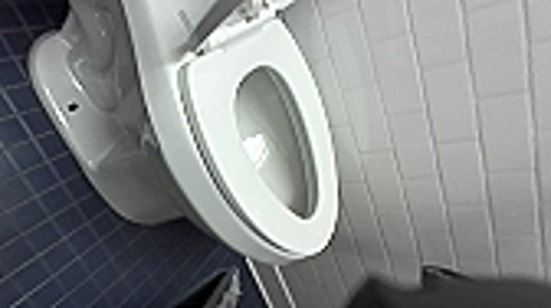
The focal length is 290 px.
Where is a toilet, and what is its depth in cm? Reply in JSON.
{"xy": [172, 80], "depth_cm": 37.1}
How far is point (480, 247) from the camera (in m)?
0.656
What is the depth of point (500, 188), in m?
0.584
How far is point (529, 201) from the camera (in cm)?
56.9
